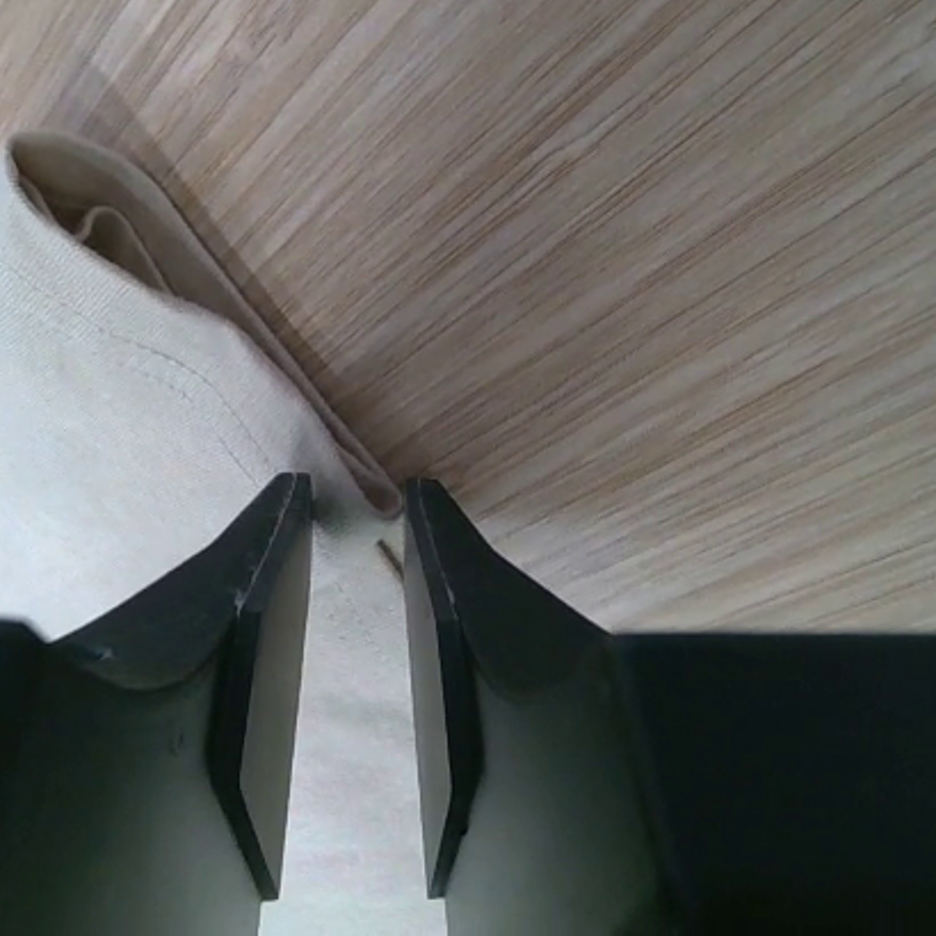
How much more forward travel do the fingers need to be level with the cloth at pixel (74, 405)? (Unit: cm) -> Approximately 2.6cm.
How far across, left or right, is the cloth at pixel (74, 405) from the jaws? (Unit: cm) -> Left 5.4cm.
